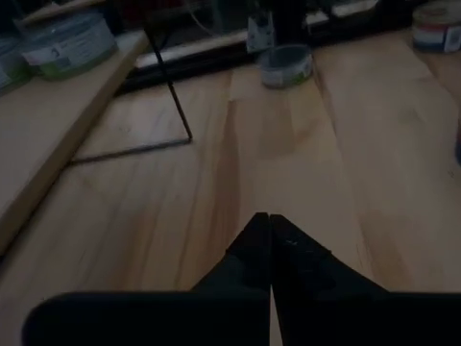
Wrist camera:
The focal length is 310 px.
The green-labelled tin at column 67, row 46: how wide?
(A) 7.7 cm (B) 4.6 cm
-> A
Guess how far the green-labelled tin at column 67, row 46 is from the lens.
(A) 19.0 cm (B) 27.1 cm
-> B
